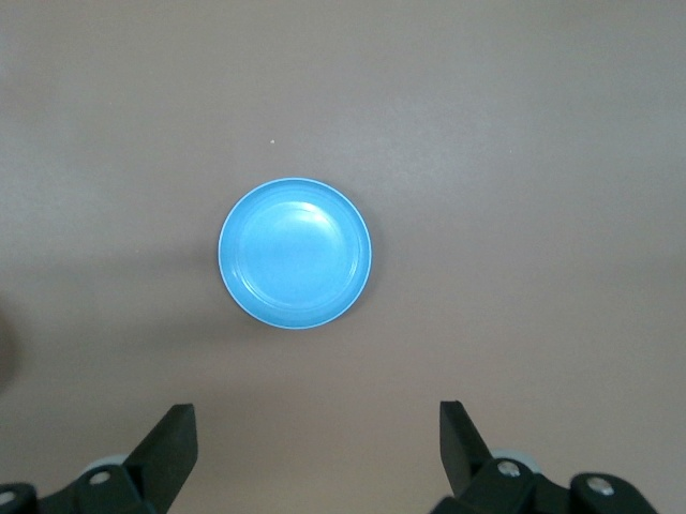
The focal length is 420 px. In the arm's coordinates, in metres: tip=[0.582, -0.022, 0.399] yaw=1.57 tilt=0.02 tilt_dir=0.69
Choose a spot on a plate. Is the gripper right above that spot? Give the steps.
Plate: at (294, 238)
Going straight down, the gripper lands at: (331, 265)
Error right in the picture ≈ -0.049 m
Error up in the picture ≈ 0.037 m
Picture right, in the arm's axes = (cos(yaw), sin(yaw)) = (cos(1.57), sin(1.57)) = (0.001, 1.000)
Picture up, in the arm's axes = (-sin(yaw), cos(yaw)) = (-1.000, 0.001)
Move = error right × picture right + error up × picture up = -0.049 × (0.001, 1.000) + 0.037 × (-1.000, 0.001) = (-0.037, -0.049) m
Target = tip + move = (0.582, -0.022) + (-0.037, -0.049) = (0.545, -0.071) m
Distance to move = √((-0.037)² + (-0.049)²) = 0.061 m
Lined up (within 0.02 m)? 0.061 ≥ 0.02, so no
